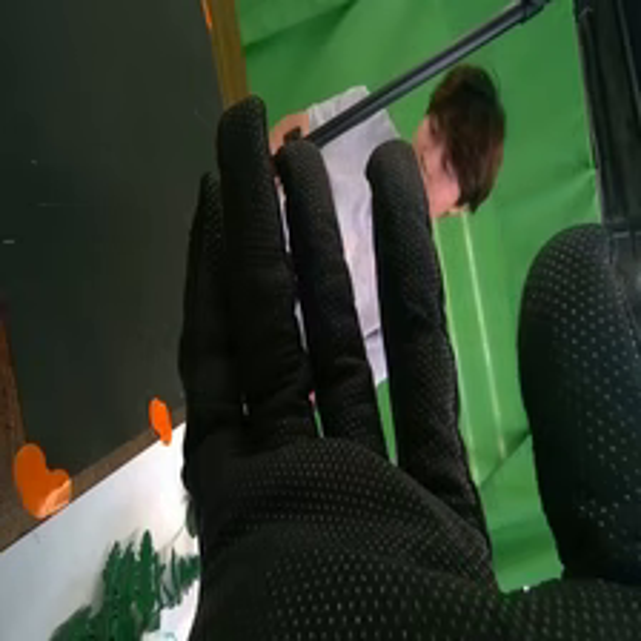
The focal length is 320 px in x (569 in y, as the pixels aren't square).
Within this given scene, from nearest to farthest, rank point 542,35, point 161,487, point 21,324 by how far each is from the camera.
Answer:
point 21,324 → point 161,487 → point 542,35

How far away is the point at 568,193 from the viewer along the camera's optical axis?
1.209 meters

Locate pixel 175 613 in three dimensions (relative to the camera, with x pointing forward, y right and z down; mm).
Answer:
(201, -93, 104)

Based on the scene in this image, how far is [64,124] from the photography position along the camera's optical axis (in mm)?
184

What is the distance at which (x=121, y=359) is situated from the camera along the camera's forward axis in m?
0.194

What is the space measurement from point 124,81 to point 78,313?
0.381ft

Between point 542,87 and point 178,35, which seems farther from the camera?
point 542,87

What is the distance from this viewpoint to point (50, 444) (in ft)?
0.491

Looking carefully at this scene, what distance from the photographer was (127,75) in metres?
0.241

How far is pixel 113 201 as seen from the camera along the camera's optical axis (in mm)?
208

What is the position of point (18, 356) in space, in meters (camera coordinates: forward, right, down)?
(0.144, -0.137, 0.010)

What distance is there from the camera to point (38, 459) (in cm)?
14.4

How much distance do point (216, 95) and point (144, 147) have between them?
0.152 meters

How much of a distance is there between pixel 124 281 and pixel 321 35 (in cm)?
109.5

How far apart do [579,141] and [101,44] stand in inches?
58.85

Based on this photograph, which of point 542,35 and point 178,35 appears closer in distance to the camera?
point 178,35

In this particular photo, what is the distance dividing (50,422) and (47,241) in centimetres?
5.3

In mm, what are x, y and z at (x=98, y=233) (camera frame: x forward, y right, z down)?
(194, -136, -29)

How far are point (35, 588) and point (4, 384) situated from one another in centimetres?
5.0

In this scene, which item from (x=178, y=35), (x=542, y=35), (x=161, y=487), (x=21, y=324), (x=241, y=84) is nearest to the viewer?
(x=21, y=324)

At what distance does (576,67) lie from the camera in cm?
117.3

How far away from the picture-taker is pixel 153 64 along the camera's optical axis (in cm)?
27.2

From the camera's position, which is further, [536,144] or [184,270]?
[536,144]
